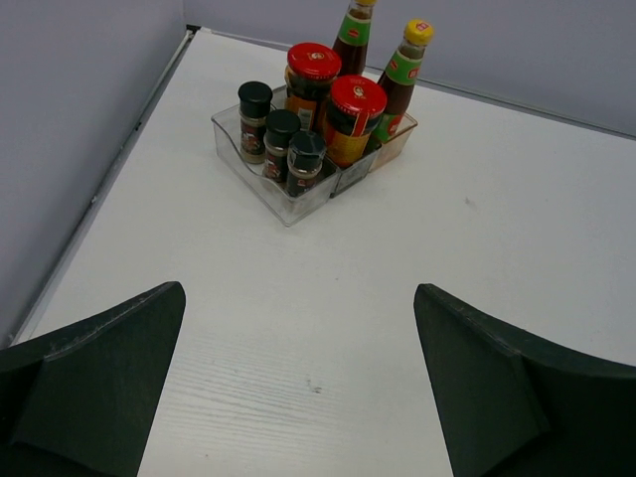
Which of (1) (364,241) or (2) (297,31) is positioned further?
(2) (297,31)

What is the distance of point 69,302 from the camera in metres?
0.396

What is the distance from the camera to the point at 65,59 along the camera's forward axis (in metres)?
0.400

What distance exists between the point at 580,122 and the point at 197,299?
0.802m

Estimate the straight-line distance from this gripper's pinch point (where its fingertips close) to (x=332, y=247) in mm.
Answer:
338

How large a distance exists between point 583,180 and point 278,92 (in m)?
0.521

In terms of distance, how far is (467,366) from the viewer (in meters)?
0.098

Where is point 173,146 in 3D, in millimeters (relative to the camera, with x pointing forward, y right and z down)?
(529, -191, -134)

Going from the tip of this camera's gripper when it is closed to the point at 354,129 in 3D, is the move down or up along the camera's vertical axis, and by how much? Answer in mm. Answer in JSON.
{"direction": "up", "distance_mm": 148}

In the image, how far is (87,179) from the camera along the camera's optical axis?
1.598ft

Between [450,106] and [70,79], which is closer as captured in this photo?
[70,79]

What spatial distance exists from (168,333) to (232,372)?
27.4 centimetres

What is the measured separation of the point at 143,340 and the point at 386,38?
2.359 feet

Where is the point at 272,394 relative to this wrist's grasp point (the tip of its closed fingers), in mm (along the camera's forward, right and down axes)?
(234, -35, 131)

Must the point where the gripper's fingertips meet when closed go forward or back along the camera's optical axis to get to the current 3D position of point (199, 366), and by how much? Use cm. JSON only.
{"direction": "forward", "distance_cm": 23.7}

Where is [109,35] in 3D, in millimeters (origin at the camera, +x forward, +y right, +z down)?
(470, -249, -257)

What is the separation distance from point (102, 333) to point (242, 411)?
311 mm

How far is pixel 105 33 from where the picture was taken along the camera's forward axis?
0.462 m

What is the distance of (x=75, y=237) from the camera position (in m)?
0.456

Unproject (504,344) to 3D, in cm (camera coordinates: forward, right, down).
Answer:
(8.5, 4.2, 2.2)

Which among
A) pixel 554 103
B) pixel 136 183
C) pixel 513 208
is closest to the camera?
pixel 136 183

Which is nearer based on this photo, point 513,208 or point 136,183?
point 136,183

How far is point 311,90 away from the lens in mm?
462

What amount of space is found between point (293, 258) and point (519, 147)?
18.00 inches

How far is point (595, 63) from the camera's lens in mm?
671

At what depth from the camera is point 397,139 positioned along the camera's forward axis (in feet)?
1.746

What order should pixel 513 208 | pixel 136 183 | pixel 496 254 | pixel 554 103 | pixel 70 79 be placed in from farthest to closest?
1. pixel 554 103
2. pixel 513 208
3. pixel 496 254
4. pixel 136 183
5. pixel 70 79
